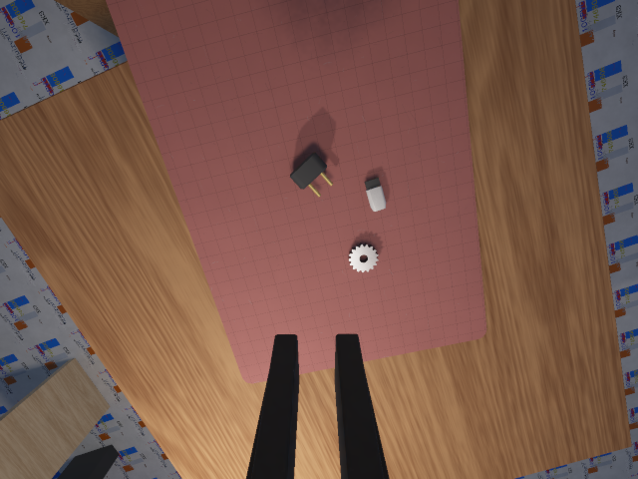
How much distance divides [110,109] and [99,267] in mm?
198

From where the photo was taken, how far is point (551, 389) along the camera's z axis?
45.0 cm

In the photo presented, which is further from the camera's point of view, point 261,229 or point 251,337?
point 251,337

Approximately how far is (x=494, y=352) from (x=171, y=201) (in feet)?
1.585

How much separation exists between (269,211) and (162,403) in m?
0.341

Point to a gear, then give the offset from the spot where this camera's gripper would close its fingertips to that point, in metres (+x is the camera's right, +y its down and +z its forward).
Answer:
(359, 252), offset (0.051, -0.024, 0.274)

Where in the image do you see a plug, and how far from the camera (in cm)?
[310,173], 33.4 cm

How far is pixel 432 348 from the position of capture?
0.429 metres

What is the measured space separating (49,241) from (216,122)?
26.7 centimetres

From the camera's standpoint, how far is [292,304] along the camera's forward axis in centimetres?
40.8

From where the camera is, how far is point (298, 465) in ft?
1.604

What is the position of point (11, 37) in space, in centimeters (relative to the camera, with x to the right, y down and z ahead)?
(-95.1, -62.4, 93.3)

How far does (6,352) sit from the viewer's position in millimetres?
1247

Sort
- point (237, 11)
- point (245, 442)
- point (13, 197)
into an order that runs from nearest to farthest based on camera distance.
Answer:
point (237, 11) → point (13, 197) → point (245, 442)

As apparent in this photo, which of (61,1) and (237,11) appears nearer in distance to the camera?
(237,11)

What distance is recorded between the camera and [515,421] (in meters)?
0.466

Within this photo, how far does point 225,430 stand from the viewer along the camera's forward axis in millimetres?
468

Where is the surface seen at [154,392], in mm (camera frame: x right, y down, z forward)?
(-245, 227, 448)

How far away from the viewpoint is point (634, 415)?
1.352 metres
